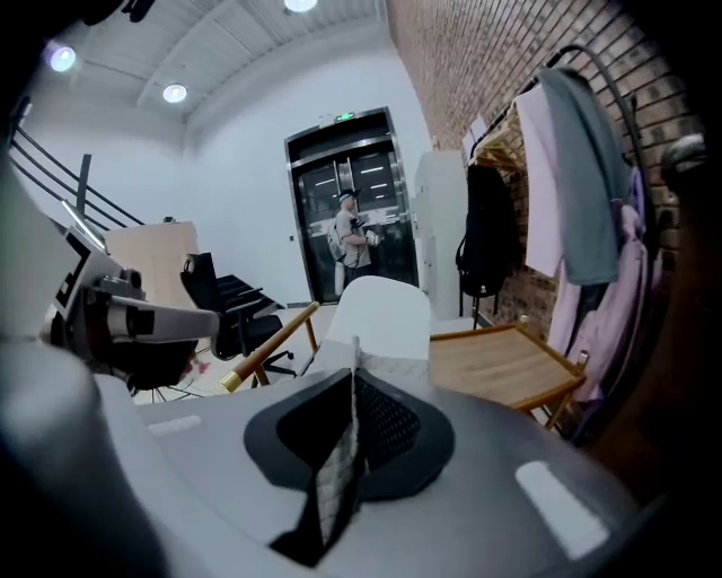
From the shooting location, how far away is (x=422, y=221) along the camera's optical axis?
1.746 metres

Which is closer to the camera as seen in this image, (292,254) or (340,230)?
(340,230)

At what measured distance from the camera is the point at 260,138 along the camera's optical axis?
2.469m

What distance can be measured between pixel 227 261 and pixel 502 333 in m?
4.447

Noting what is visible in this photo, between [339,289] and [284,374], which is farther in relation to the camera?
[339,289]

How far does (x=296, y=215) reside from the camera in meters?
2.771

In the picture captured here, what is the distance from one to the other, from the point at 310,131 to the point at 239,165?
65.63 inches

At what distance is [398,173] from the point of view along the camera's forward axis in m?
2.386

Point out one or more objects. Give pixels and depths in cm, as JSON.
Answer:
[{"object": "shelf", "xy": [496, 367], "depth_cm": 30.5}]

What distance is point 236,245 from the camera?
122.95 inches

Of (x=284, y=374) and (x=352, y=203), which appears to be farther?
(x=352, y=203)

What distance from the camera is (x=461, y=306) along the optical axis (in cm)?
120.1

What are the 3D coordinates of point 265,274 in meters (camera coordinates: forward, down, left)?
(3.197, -0.212, 1.857)

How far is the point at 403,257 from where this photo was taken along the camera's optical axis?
2.774 m

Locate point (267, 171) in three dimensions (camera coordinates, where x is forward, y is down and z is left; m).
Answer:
(2.645, -2.151, 1.691)

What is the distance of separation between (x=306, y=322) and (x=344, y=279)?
4.990 ft

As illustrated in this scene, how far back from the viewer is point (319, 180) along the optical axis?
2723 millimetres

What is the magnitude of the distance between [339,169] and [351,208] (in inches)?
53.76
